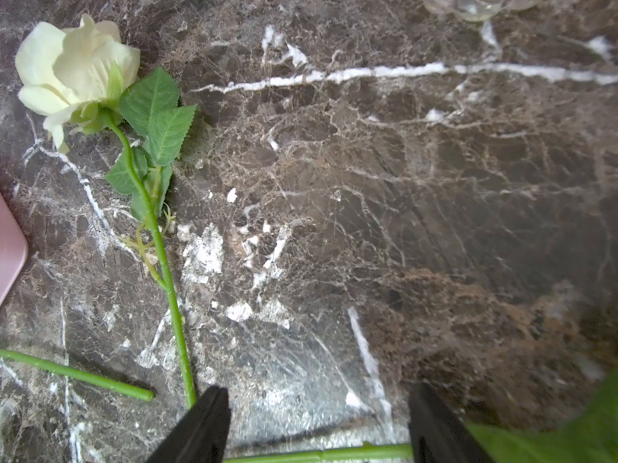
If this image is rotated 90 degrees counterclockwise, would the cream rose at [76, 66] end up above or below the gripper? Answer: below
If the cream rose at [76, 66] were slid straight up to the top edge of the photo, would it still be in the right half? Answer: no
